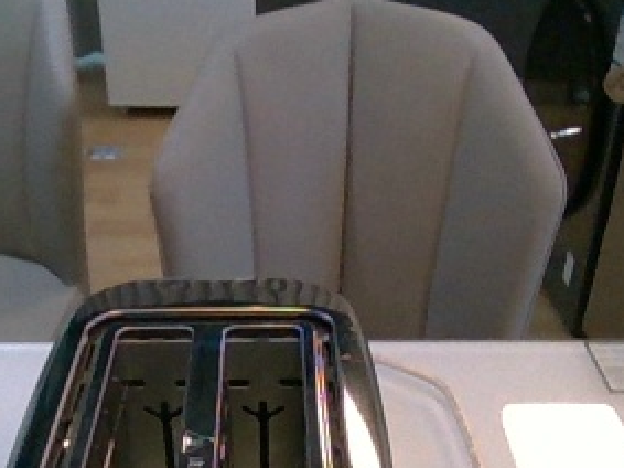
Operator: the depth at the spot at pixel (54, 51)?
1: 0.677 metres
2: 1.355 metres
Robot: 2
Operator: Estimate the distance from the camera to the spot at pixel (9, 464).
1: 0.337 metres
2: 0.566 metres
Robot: 1
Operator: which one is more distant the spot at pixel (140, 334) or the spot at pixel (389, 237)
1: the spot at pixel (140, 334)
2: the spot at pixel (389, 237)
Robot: 2
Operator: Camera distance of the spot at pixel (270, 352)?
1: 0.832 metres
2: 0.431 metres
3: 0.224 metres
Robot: 2
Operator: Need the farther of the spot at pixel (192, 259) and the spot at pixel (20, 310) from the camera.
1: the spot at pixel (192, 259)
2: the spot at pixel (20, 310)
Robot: 2
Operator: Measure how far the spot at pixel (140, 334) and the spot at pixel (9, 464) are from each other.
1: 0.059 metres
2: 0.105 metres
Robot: 2
